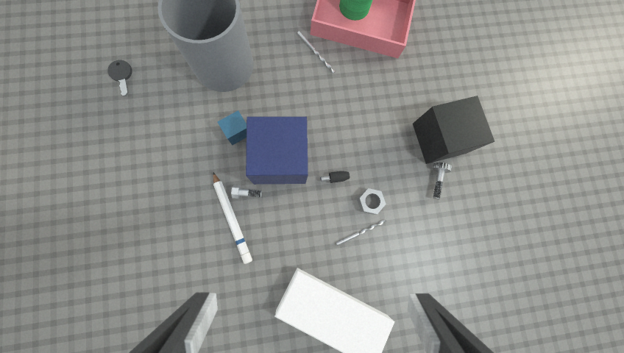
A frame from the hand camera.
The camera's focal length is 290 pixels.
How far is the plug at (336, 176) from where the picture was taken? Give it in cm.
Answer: 31.9cm
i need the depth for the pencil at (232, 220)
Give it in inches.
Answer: 12.1in
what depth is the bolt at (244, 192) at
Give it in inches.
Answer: 12.3in
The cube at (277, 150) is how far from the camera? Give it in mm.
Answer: 273mm
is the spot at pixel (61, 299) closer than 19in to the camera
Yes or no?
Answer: yes
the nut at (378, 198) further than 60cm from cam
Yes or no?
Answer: no
